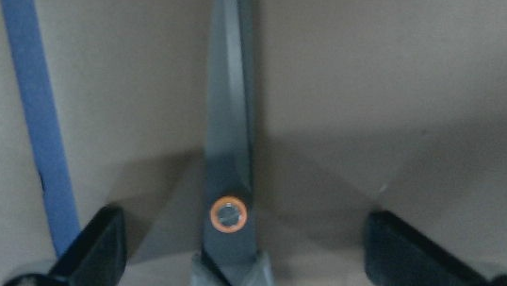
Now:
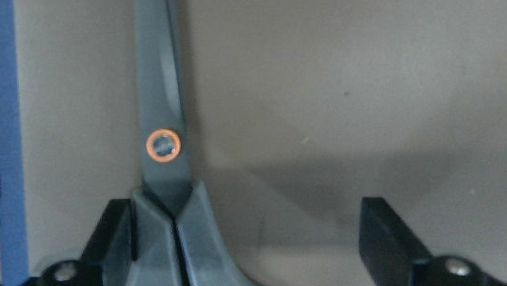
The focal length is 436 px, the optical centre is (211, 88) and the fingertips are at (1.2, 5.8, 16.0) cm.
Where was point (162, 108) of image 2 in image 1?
[230, 173]
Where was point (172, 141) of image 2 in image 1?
[239, 210]
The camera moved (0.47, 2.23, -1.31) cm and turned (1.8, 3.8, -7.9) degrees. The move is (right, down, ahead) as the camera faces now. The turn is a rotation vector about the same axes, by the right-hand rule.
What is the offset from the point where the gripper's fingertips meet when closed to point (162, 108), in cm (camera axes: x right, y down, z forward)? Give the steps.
Match in image 1: (230, 173)
Lens distortion: small
Corrected for the turn = (230, 173) rotated by (-1.8, -3.8, 7.9) degrees = (188, 187)
Disparity in y = 187 - 108 = 79 px
Pixels from centre = 187 - 88 = 99 px
Depth = (focal length * move down - pixels from centre * move ahead) / disparity = (436 * 2.23 - 99 * (-1.31)) / 79 = (972.28 - (-129.69)) / 79 = 1101.97 / 79 = 13.9 cm
Right of the camera = (x - centre x) * depth / focal length = (162 - 211) * 13.9 / 436 = -1.6 cm
Down from the camera = (y - centre y) * depth / focal length = (108 - 88) * 13.9 / 436 = 0.6 cm
From the fingertips = (right, down, depth) - fingertips = (-1.6, 0.6, 13.9) - (1.2, 5.8, 16.0) = (-2.8, -5.2, -2.1) cm
Would closing now pinch that exact spot? no
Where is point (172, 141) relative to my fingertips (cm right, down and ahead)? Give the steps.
Match in image 1: (239, 210)
Lens distortion: small
Corrected for the turn = (239, 210) rotated by (-1.8, -3.8, 7.9) degrees = (192, 225)
Disparity in y = 225 - 141 = 84 px
Pixels from centre = 225 - 88 = 137 px
Depth = (focal length * move down - pixels from centre * move ahead) / disparity = (436 * 2.23 - 137 * (-1.31)) / 84 = (972.28 - (-179.47)) / 84 = 1151.75 / 84 = 13.7 cm
Right of the camera = (x - centre x) * depth / focal length = (172 - 211) * 13.7 / 436 = -1.2 cm
Down from the camera = (y - centre y) * depth / focal length = (141 - 88) * 13.7 / 436 = 1.7 cm
From the fingertips = (right, down, depth) - fingertips = (-1.2, 1.7, 13.7) - (1.2, 5.8, 16.0) = (-2.4, -4.1, -2.3) cm
Would closing now pinch that exact spot? no
